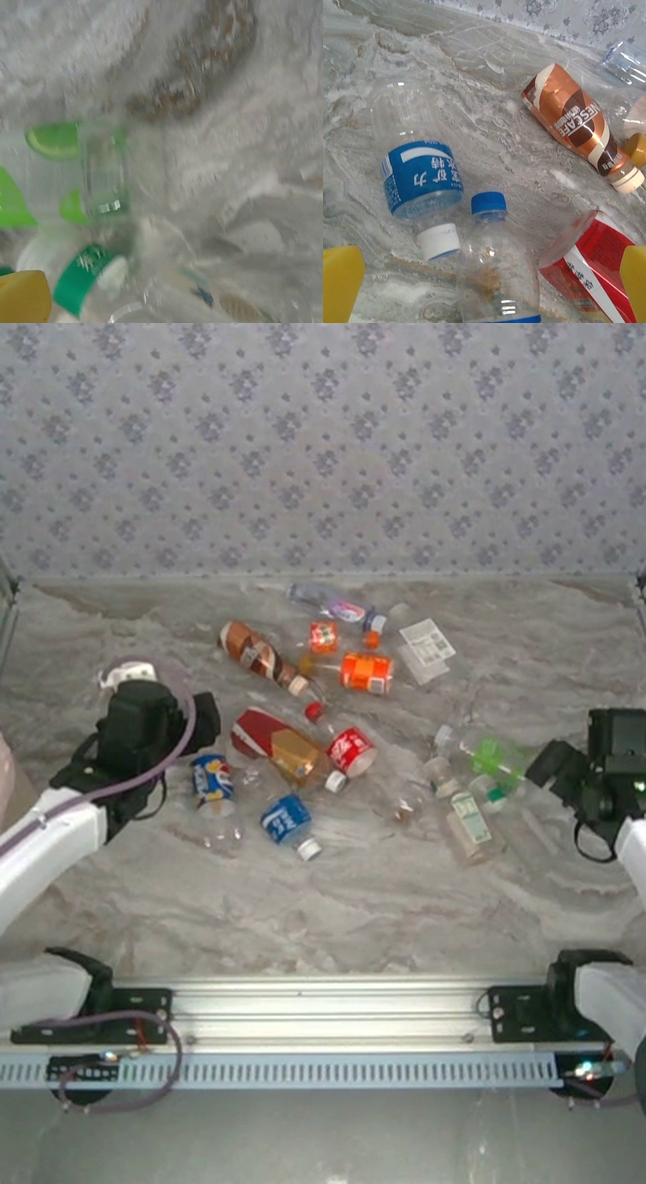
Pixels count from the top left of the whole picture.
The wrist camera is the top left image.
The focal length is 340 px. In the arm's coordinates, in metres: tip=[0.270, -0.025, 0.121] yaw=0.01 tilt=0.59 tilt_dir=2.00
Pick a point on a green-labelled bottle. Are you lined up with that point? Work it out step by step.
Green-labelled bottle: at (46, 173)
Where the gripper would land: (262, 232)
Gap right in the picture ≈ -0.099 m
Gap up in the picture ≈ 0.035 m
Picture right, in the arm's axes = (cos(yaw), sin(yaw)) = (cos(0.01), sin(0.01)) = (1.000, 0.010)
Picture up, in the arm's axes = (-sin(yaw), cos(yaw)) = (-0.010, 1.000)
Move = gap right * picture right + gap up * picture up = -0.099 * (1.000, 0.010) + 0.035 * (-0.010, 1.000) = (-0.099, 0.034) m
New position = tip + move = (0.270, -0.025) + (-0.099, 0.034) = (0.171, 0.009) m
Length of the move = sqrt((-0.099)^2 + 0.034^2) = 0.105 m
Lined up (within 0.02 m)? 0.105 >= 0.02, so no
